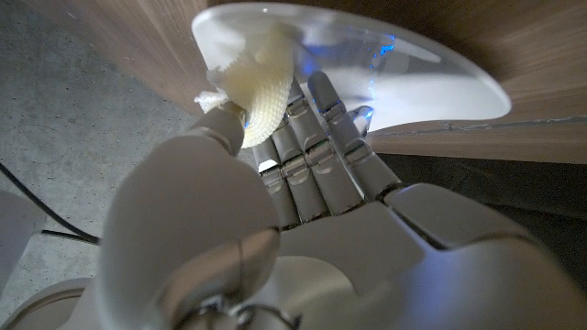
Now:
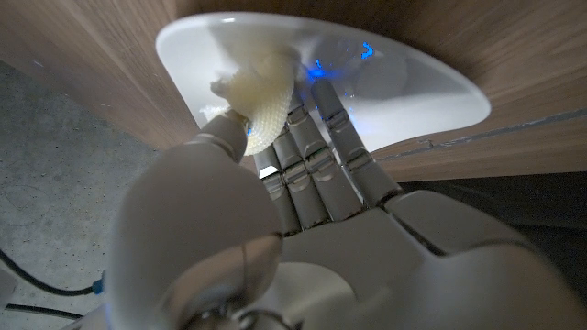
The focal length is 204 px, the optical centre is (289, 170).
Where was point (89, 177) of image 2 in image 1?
[102, 122]
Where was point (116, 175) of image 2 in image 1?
[127, 122]
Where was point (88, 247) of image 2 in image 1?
[107, 188]
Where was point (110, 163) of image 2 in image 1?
[121, 109]
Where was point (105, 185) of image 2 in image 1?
[118, 131]
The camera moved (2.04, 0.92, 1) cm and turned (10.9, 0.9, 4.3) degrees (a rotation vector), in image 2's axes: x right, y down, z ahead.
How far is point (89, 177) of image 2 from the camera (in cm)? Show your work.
In image 1: (102, 122)
Lens distortion: small
With the camera's turn undone = (102, 122) rotated by (-10.9, -0.9, -4.3) degrees = (98, 175)
Parallax in x = 98 - 89 = 9 px, too small to triangulate
Depth: about 68.8 cm
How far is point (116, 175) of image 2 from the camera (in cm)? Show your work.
In image 1: (127, 122)
Lens distortion: small
With the camera's turn undone = (127, 122) rotated by (-10.9, -0.9, -4.3) degrees = (123, 173)
Parallax in x = 123 - 116 = 7 px, too small to triangulate
Depth: about 71.0 cm
